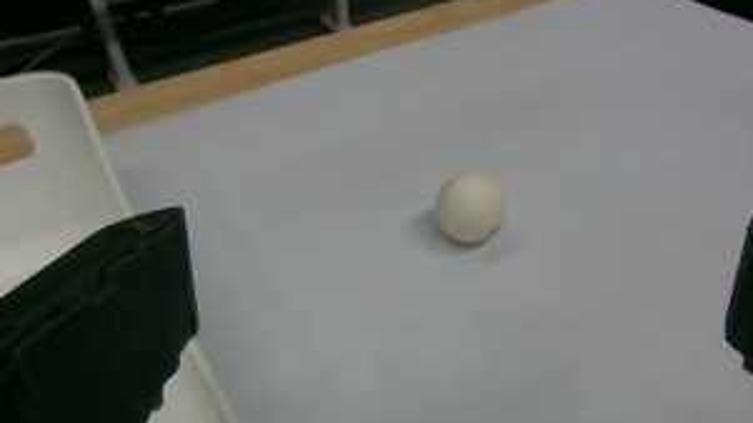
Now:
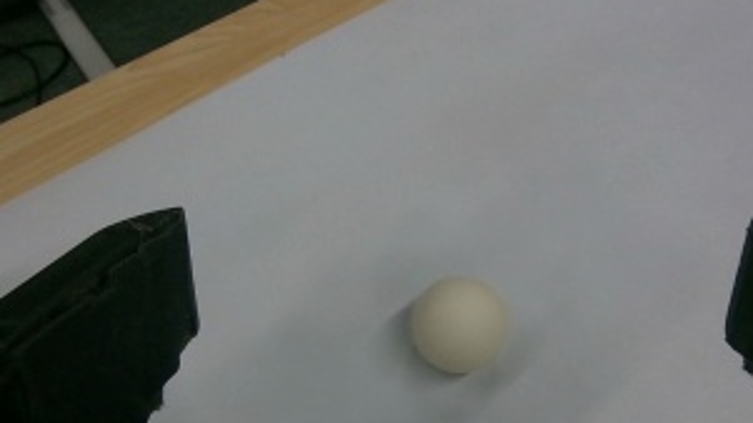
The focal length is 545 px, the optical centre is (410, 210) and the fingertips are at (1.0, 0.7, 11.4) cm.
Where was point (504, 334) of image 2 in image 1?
[506, 211]
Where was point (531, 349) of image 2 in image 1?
[527, 238]
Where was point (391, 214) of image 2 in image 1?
[419, 156]
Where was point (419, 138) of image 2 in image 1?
[444, 117]
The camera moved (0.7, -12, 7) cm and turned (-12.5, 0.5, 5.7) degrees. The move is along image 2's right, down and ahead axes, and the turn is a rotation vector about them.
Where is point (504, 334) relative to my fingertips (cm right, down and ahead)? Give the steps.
In image 1: (506, 211)
Lens distortion: small
Corrected for the turn = (506, 211) rotated by (12.5, -0.5, -5.7) degrees = (497, 81)
Parallax in y = 81 − 334 = -253 px
Pixels from centre = 81 − 210 = -129 px
Depth = (focal length × move down − pixels from centre × move ahead) ÷ parallax = (545 × (-12) − (-129) × 7) ÷ (-253) = (-6540 − (-903)) ÷ (-253) = -5637 ÷ (-253) = 22.3 cm
Right of the camera = (x − centre x) × depth ÷ focal length = (504 − 410) × 22.3 ÷ 545 = 3.8 cm
Down from the camera = (y − centre y) × depth ÷ focal length = (334 − 210) × 22.3 ÷ 545 = 5.1 cm
Offset = (right, down, depth) − fingertips = (3.8, 5.1, 22.3) − (1.0, 0.7, 11.4) = (2.8, 4.4, 10.9) cm
Between the fingers? no
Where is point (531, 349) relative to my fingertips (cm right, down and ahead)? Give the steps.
In image 1: (527, 238)
Lens distortion: small
Corrected for the turn = (527, 238) rotated by (12.5, -0.5, -5.7) degrees = (520, 107)
Parallax in y = 107 − 349 = -242 px
Pixels from centre = 107 − 210 = -103 px
Depth = (focal length × move down − pixels from centre × move ahead) ÷ parallax = (545 × (-12) − (-103) × 7) ÷ (-242) = (-6540 − (-721)) ÷ (-242) = -5819 ÷ (-242) = 24.0 cm
Right of the camera = (x − centre x) × depth ÷ focal length = (531 − 410) × 24.0 ÷ 545 = 5.3 cm
Down from the camera = (y − centre y) × depth ÷ focal length = (349 − 210) × 24.0 ÷ 545 = 6.1 cm
Offset = (right, down, depth) − fingertips = (5.3, 6.1, 24.0) − (1.0, 0.7, 11.4) = (4.3, 5.4, 12.6) cm
Between the fingers? no
